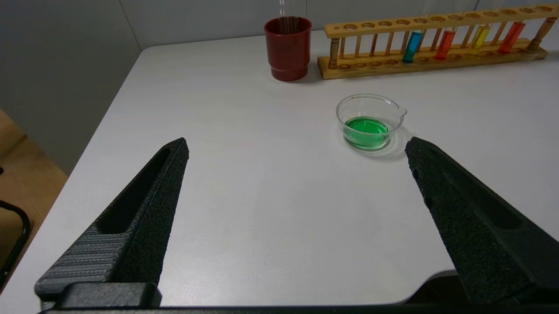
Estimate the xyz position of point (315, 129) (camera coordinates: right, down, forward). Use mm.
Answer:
(57, -38, 422)

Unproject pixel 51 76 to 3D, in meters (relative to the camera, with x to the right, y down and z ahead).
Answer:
(-0.587, -0.204, 0.727)

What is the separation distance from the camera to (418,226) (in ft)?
0.99

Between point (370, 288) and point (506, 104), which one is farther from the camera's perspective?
point (506, 104)

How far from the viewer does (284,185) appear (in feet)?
1.16

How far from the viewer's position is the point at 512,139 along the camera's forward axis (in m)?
0.38

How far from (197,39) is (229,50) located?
0.393 feet

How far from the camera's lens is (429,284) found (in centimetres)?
26.1

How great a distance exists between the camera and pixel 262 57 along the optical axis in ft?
1.92

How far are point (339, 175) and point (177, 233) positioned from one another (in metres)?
0.20

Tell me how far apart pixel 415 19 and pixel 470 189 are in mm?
473

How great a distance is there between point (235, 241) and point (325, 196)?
11.6 cm

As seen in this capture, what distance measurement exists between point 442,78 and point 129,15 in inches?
26.16

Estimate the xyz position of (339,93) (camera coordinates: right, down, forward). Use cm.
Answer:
(10.7, -10.4, 47.8)

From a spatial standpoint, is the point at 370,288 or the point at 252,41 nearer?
the point at 370,288

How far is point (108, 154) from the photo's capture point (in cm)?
41.7

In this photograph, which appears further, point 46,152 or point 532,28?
point 46,152

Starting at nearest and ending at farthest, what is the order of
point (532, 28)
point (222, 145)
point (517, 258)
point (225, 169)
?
1. point (517, 258)
2. point (225, 169)
3. point (222, 145)
4. point (532, 28)

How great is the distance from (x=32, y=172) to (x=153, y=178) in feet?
6.50

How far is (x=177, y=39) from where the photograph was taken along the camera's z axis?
674 mm

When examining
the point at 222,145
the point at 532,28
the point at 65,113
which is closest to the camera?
the point at 222,145

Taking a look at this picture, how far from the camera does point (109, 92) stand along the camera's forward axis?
76.8cm

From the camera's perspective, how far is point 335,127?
420mm
